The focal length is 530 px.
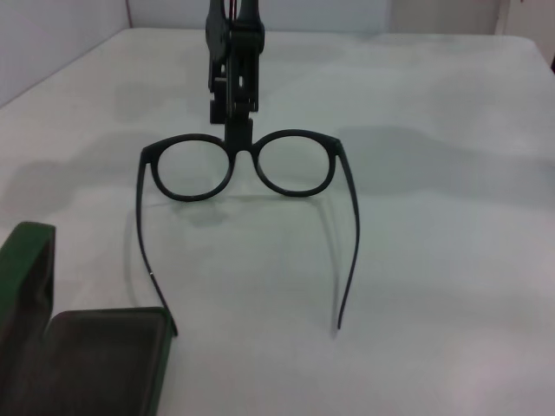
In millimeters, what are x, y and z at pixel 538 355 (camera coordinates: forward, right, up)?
(275, 137, -75)

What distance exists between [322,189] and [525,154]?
18.6 cm

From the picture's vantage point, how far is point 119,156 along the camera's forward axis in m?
0.477

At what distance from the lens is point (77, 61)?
27.28 inches

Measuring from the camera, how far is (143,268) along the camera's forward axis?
34.6 cm

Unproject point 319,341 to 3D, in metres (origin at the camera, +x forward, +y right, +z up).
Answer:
(0.288, 0.026, -0.072)

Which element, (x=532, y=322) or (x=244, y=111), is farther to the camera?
(x=244, y=111)

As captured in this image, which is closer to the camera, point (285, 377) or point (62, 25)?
point (285, 377)

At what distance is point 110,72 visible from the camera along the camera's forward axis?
0.661 m

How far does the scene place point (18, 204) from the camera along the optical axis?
41.5cm

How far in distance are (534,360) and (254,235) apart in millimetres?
186

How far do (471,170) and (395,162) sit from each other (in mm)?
60

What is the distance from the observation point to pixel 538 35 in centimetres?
161.8

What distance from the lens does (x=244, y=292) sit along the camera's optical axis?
32.3 cm

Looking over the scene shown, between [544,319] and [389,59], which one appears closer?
[544,319]

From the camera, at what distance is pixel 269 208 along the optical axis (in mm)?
399

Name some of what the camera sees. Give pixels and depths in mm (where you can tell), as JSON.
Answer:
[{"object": "case", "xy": [95, 360], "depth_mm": 275}, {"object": "glasses", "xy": [295, 163]}]

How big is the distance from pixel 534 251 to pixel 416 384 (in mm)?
141
